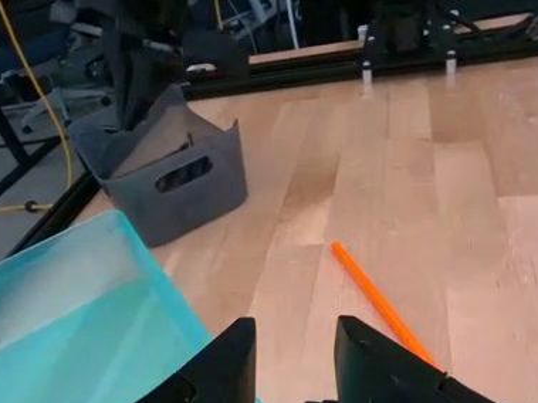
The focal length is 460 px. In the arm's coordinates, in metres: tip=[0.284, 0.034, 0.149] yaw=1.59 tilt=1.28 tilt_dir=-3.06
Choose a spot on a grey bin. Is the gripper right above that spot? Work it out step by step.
Grey bin: pixel (169, 173)
Going straight down, the gripper lands: below the picture
Offset right in the picture ≈ -0.107 m
Offset up in the picture ≈ 0.304 m
Picture right, in the arm's axes = (cos(yaw), sin(yaw)) = (cos(1.59), sin(1.59)) = (-0.019, 1.000)
Picture up, in the arm's axes = (-sin(yaw), cos(yaw)) = (-1.000, -0.019)
Move = offset right · picture right + offset up · picture up = -0.107 · (-0.019, 1.000) + 0.304 · (-1.000, -0.019) = (-0.302, -0.113) m
Target = tip + move = (0.284, 0.034) + (-0.302, -0.113) = (-0.018, -0.079) m
Distance to move = √((-0.302)² + (-0.113)²) = 0.322 m
Lined up (within 0.02 m)? 0.322 ≥ 0.02, so no
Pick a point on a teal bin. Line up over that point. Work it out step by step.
Teal bin: pixel (24, 341)
Going straight down, the gripper lands: below the picture
Offset right in the picture ≈ -0.240 m
Offset up in the picture ≈ 0.190 m
Picture right, in the arm's axes = (cos(yaw), sin(yaw)) = (cos(1.59), sin(1.59)) = (-0.019, 1.000)
Picture up, in the arm's axes = (-sin(yaw), cos(yaw)) = (-1.000, -0.019)
Move = offset right · picture right + offset up · picture up = -0.240 · (-0.019, 1.000) + 0.190 · (-1.000, -0.019) = (-0.185, -0.244) m
Target = tip + move = (0.284, 0.034) + (-0.185, -0.244) = (0.099, -0.210) m
Distance to move = √((-0.185)² + (-0.244)²) = 0.306 m
Already lined up (within 0.02 m)? 0.306 ≥ 0.02, so no
